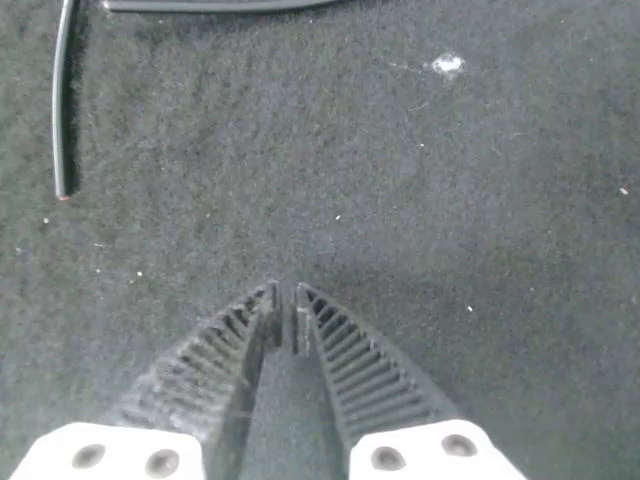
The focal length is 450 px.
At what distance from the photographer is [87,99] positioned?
0.445 feet

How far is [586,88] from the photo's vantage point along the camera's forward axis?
0.445 ft

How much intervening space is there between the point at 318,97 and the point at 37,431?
0.415 ft

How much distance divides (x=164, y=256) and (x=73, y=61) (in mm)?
67

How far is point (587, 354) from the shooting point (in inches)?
5.04

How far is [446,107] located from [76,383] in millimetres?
133

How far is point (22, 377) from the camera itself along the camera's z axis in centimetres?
13.1

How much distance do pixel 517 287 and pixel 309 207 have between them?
0.063m

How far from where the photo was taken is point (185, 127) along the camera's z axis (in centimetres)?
13.4

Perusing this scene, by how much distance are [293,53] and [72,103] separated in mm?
68

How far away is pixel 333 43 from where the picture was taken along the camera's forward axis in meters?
0.135

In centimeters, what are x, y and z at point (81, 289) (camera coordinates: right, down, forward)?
(-6.7, 1.6, 13.2)

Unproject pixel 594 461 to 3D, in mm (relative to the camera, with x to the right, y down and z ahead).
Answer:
(78, 63, 126)

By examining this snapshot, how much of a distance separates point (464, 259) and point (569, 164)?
0.042 meters

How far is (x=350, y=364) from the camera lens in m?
0.092

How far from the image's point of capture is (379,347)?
9.5cm

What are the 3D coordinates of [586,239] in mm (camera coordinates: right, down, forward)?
(78, 2, 130)

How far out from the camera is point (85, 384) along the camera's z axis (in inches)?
5.12
